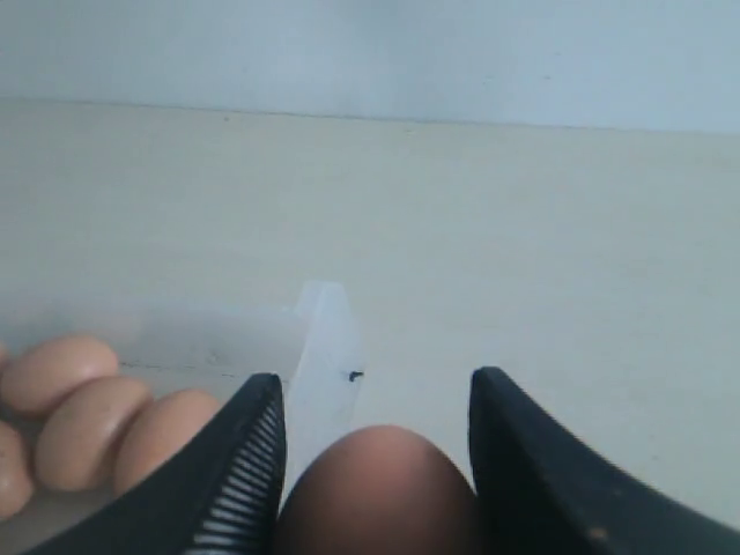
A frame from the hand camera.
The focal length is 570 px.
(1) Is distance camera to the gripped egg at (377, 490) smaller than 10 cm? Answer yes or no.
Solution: yes
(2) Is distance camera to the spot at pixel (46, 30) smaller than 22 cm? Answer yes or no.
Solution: no
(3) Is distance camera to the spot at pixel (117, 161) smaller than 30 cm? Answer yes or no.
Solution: no
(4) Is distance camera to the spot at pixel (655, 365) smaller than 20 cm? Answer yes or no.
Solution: no
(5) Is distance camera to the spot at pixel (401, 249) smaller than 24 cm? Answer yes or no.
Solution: no
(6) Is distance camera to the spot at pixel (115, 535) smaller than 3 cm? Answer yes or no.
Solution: no
